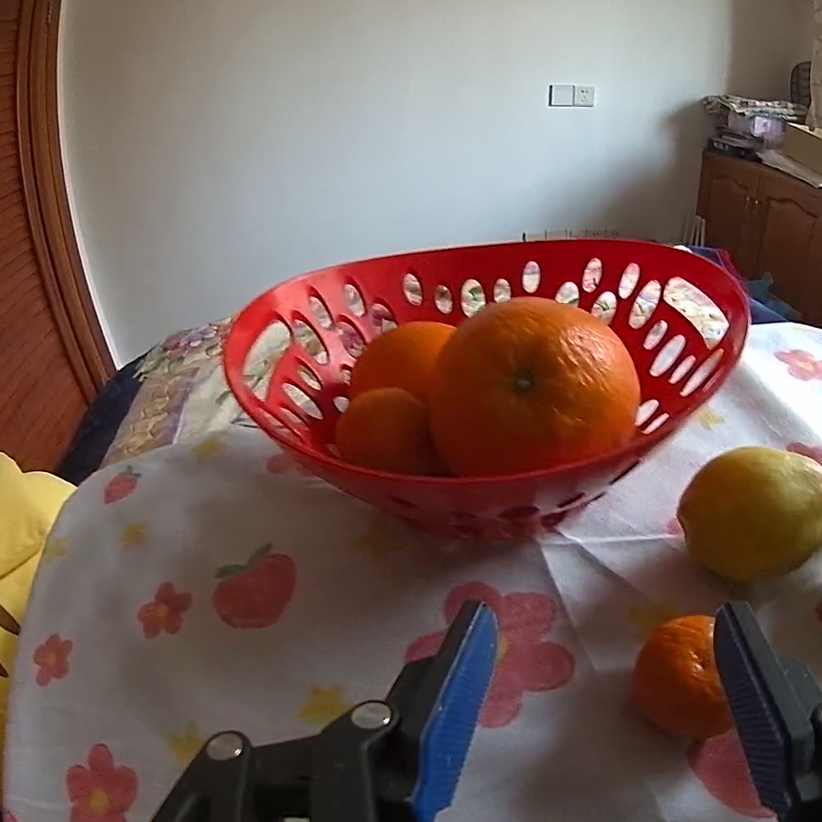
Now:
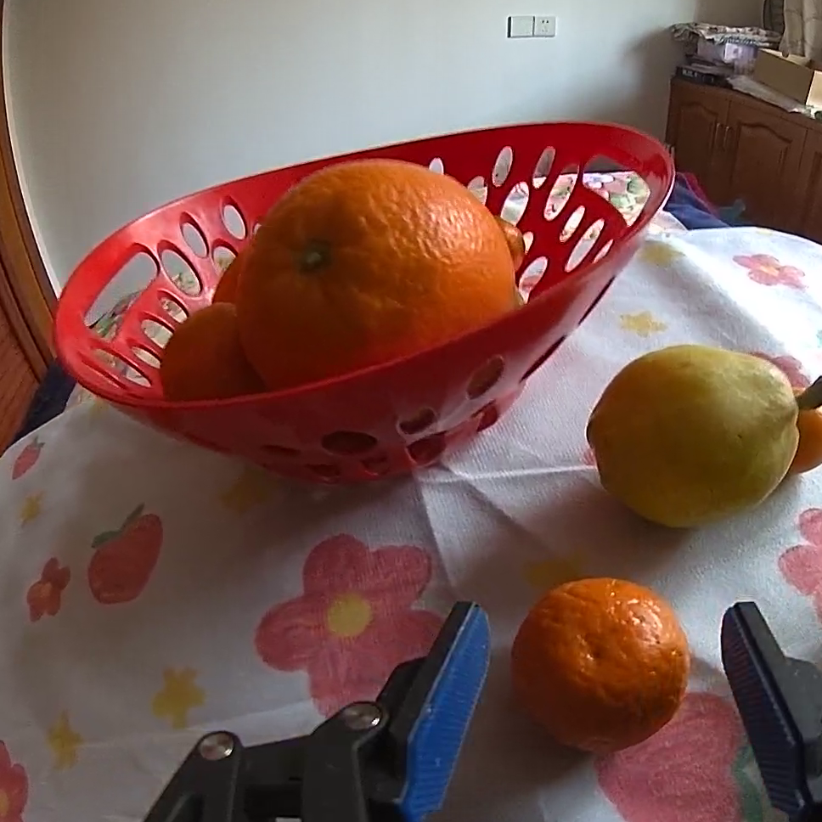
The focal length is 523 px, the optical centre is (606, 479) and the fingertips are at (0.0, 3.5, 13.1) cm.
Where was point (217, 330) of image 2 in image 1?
[401, 415]
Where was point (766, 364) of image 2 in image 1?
[809, 459]
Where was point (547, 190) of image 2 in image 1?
[632, 301]
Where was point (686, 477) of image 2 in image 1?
[756, 547]
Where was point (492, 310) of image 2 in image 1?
[633, 424]
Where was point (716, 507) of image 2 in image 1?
[773, 568]
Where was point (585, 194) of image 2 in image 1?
[668, 311]
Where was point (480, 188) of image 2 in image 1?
[572, 293]
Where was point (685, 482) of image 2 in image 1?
[755, 550]
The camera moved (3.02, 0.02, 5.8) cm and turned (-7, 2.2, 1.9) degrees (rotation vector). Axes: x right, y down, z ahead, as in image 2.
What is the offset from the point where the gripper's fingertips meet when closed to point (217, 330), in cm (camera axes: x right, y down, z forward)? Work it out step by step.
In image 1: (401, 415)
Lens distortion: too large to triangulate
Depth ≈ 12.0 cm
Right of the camera ≈ -11.7 cm
Down from the camera ≈ -4.5 cm
From the fingertips = (right, down, depth) - fingertips = (-11.7, -4.5, 12.0) - (0.0, 3.5, 13.1) = (-11.7, -8.0, -1.1) cm
Between the fingers? no
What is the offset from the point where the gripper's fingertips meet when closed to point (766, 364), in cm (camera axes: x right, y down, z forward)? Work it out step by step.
In image 1: (809, 459)
Lens distortion: too large to triangulate
Depth ≈ 16.4 cm
Right of the camera ≈ 5.3 cm
Down from the camera ≈ -3.8 cm
From the fingertips = (right, down, depth) - fingertips = (5.3, -3.8, 16.4) - (0.0, 3.5, 13.1) = (5.3, -7.3, 3.3) cm
Between the fingers? no
